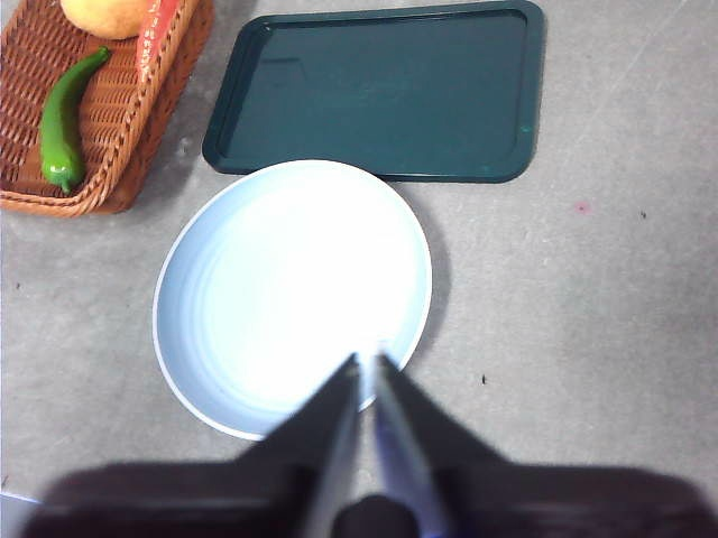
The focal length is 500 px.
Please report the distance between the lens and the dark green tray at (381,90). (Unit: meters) It's roughly 0.408m from the lens.
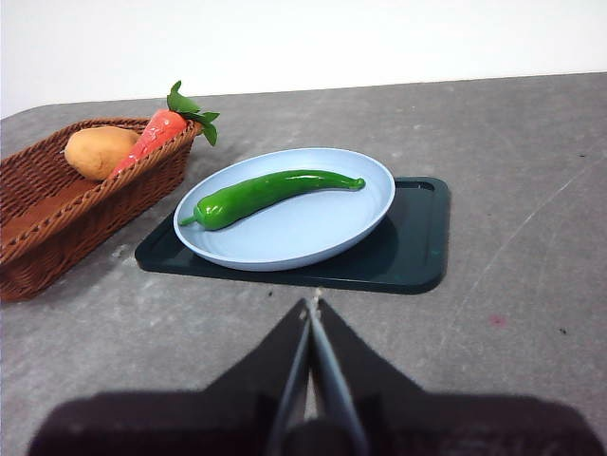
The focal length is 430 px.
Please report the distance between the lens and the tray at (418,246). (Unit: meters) It's roughly 0.339m from the lens.
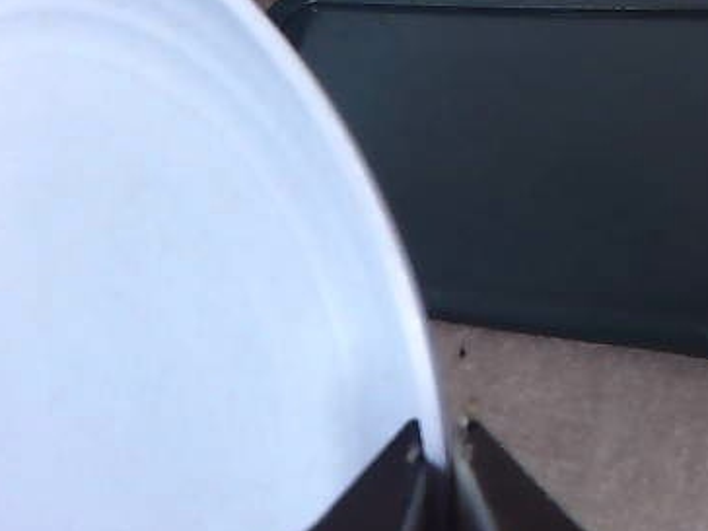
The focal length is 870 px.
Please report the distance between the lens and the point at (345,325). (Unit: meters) It's roughly 0.149m from the lens.
